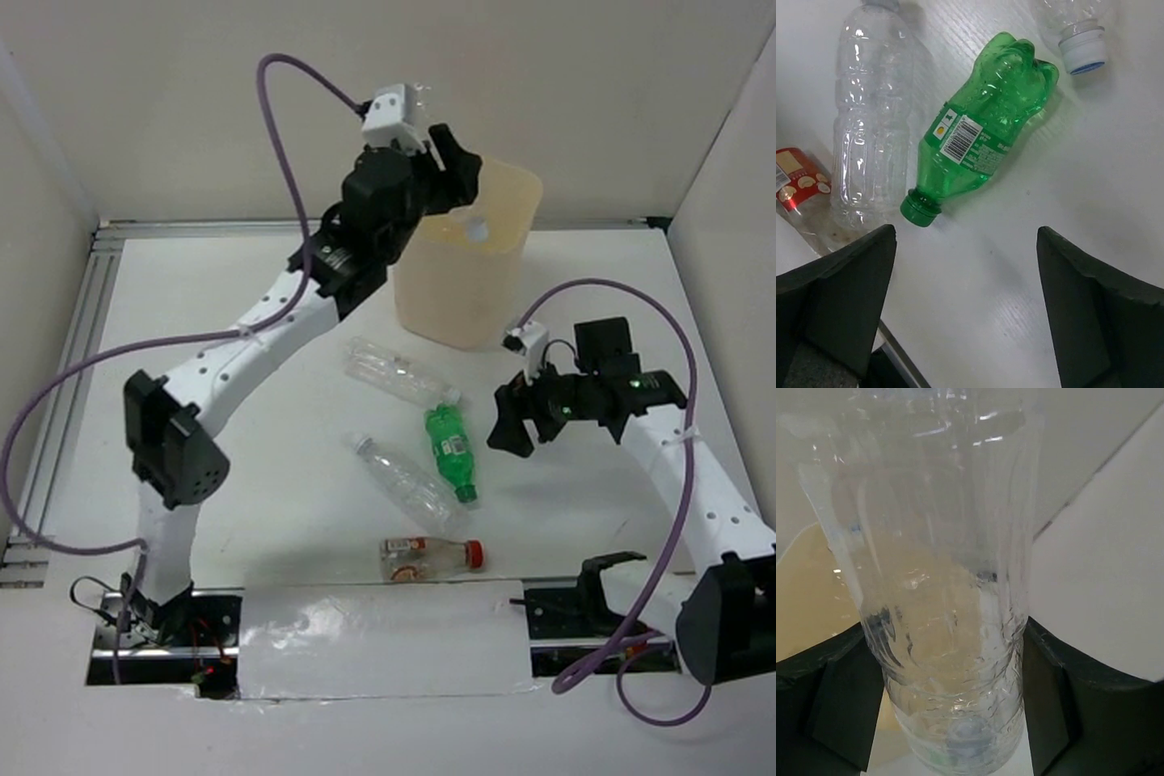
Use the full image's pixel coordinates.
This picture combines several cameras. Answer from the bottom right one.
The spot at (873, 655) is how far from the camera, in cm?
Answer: Maybe 11.9 cm.
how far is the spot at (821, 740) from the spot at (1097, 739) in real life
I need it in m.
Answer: It's about 0.064 m.
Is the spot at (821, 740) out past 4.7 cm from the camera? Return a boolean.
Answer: true
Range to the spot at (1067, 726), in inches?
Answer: About 2.9 in.
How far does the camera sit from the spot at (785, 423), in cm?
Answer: 33.5 cm, roughly.
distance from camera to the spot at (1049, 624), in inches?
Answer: Looks like 29.1 in.
